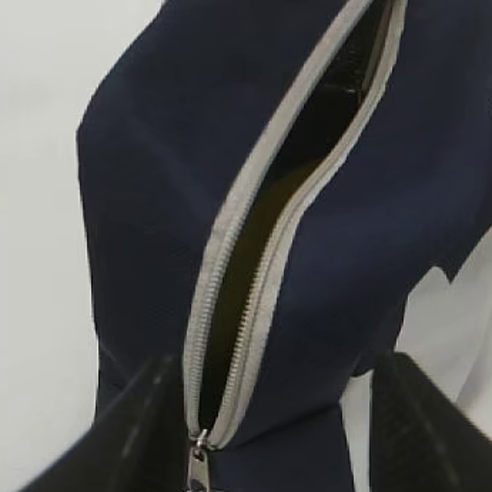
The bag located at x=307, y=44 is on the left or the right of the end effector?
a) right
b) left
a) right
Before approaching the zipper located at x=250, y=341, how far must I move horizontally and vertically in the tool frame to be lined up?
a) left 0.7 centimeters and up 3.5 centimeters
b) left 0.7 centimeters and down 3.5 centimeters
b) left 0.7 centimeters and down 3.5 centimeters
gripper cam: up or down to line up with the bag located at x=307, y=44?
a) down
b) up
b) up
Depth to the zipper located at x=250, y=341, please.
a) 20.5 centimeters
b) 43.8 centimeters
a) 20.5 centimeters
